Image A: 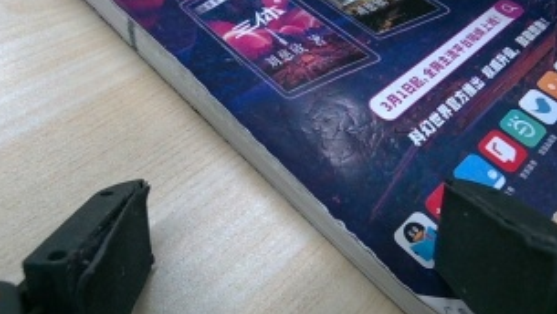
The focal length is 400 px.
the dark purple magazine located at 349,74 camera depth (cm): 13.7
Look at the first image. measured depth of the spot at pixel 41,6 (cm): 14.8
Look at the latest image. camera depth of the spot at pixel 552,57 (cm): 15.6
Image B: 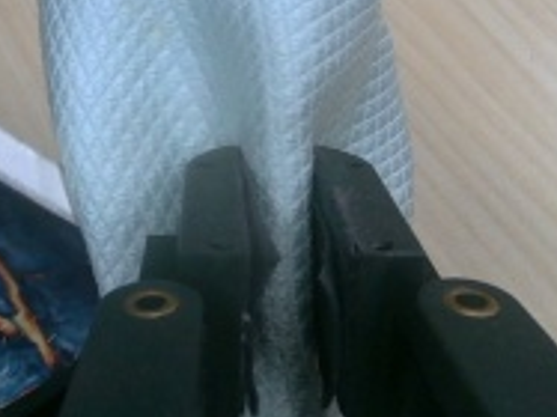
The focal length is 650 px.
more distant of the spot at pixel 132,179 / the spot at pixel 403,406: spot at pixel 132,179
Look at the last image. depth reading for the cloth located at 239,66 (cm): 9.3
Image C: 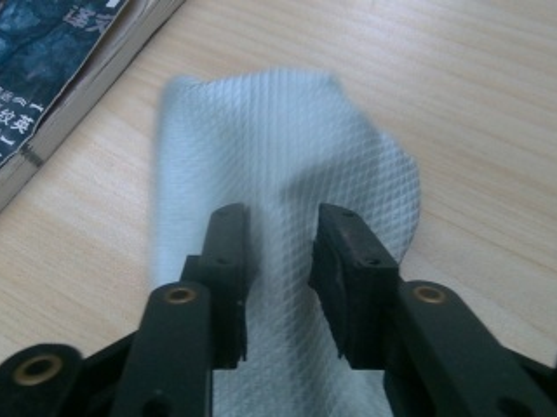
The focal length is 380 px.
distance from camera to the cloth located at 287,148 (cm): 12.0
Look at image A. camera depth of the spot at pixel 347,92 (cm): 13.2
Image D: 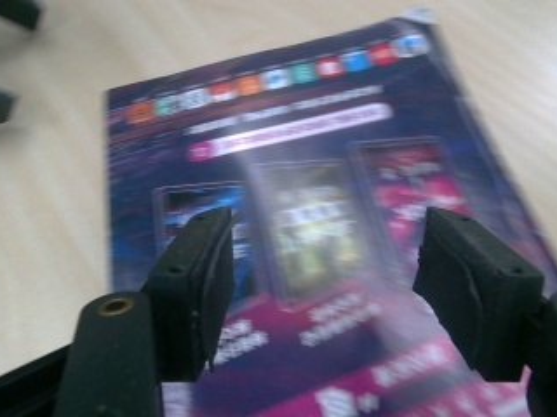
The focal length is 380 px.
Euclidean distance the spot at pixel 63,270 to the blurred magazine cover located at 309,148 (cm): 13.0
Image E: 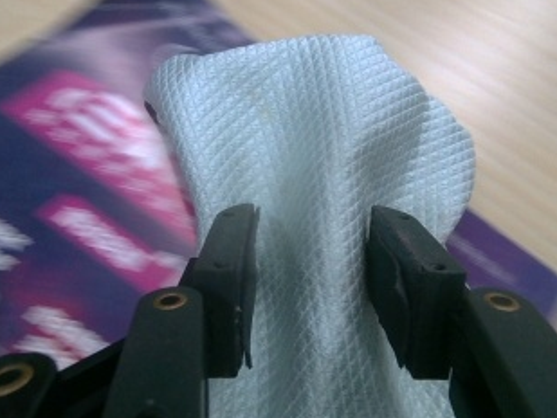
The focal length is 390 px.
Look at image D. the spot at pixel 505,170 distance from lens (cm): 17.9
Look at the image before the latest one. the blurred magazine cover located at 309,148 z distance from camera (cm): 18.6
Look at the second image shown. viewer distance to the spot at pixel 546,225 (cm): 21.7
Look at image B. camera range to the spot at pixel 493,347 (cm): 6.4
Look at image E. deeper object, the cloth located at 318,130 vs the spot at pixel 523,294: spot at pixel 523,294
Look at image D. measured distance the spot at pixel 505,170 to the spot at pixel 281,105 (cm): 11.7
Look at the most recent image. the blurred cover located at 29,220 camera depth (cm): 11.2
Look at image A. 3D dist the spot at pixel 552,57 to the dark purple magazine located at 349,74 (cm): 8.3
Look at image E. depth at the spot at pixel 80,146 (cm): 12.5
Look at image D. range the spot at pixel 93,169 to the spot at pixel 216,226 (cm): 14.4
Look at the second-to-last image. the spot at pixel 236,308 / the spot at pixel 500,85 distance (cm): 18.1
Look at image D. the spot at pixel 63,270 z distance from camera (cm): 18.2
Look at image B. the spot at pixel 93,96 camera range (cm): 9.6
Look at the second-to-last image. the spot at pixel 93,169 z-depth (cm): 20.4
